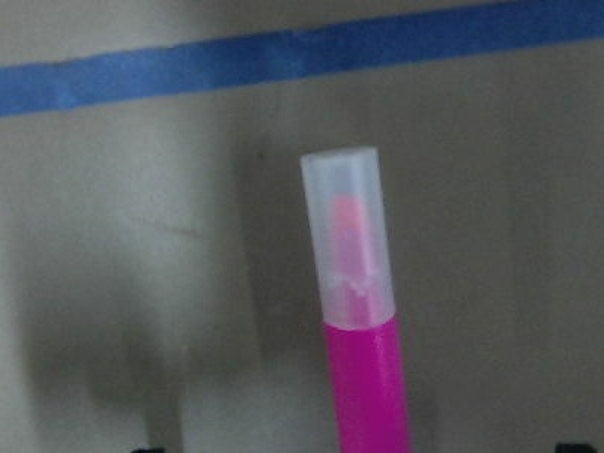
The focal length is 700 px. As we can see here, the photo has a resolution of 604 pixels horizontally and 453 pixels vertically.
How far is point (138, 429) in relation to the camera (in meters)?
0.16

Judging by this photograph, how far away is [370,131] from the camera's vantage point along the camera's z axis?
150mm

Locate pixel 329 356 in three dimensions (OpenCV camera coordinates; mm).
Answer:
(6, 29, 158)

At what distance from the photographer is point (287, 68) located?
0.488 ft

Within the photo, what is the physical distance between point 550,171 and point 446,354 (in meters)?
0.05

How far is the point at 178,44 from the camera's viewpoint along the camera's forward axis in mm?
147

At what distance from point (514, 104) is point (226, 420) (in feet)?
0.32

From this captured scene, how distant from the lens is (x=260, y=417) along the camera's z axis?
164mm

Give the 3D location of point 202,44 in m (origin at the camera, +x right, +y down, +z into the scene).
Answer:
(-0.021, -0.039, 0.147)

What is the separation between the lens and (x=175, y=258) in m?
0.16

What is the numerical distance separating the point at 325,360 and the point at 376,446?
0.87 inches

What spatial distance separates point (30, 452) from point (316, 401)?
0.222ft

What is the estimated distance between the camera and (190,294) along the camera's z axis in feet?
0.52

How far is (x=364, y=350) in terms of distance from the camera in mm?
152

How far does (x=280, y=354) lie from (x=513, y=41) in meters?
0.09

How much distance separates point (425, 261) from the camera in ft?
0.50

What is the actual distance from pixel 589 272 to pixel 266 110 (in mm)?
80

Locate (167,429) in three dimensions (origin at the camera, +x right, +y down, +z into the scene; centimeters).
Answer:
(-3.2, 4.8, 16.4)
